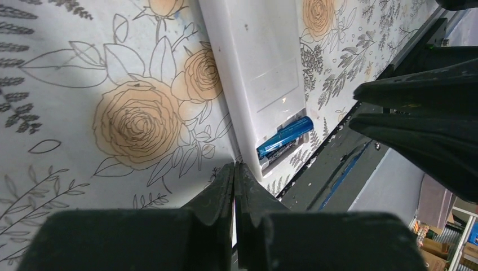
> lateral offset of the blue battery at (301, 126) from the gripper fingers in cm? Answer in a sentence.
To be in line with the blue battery at (301, 126), the fingertips should slide 4.2 cm right.
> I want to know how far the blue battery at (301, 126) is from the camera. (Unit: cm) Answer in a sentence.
The camera sees the blue battery at (301, 126) at a depth of 15.7 cm.
